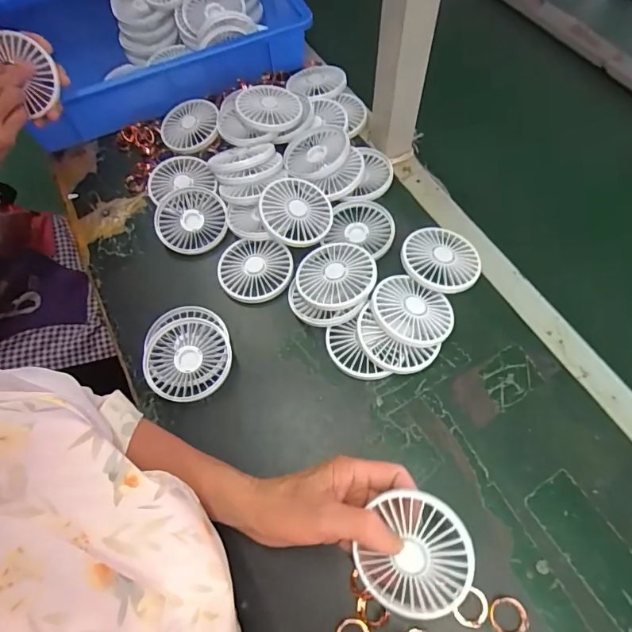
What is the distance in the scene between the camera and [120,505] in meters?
0.251

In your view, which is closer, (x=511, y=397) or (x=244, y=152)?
(x=511, y=397)

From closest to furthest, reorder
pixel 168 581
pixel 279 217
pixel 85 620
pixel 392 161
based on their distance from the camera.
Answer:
pixel 85 620
pixel 168 581
pixel 279 217
pixel 392 161

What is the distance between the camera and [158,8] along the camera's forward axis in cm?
66.3

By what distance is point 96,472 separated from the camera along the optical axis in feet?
0.807

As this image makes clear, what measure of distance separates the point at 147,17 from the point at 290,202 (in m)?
0.420

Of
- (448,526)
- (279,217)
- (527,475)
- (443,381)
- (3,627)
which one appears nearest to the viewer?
(3,627)

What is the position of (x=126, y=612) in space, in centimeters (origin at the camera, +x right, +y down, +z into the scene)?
(-9.3, 14.6, 21.9)

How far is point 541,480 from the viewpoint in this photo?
404 millimetres

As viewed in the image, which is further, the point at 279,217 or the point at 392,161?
the point at 392,161

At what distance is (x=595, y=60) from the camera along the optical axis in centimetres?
67.9

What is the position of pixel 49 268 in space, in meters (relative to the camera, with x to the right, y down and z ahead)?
(-0.436, -0.077, 0.730)

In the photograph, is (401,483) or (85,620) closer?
(85,620)

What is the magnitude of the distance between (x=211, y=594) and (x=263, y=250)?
36.1 centimetres

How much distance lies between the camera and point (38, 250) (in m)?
0.738

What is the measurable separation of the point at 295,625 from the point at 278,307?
298mm

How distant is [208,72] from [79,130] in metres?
0.200

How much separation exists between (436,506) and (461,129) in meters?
0.834

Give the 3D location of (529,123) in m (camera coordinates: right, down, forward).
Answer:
(0.410, -0.370, 0.858)

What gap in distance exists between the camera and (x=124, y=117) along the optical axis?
0.638 m

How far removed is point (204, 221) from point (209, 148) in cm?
12.3

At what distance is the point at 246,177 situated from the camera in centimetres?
54.6

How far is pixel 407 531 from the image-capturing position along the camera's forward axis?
331 mm
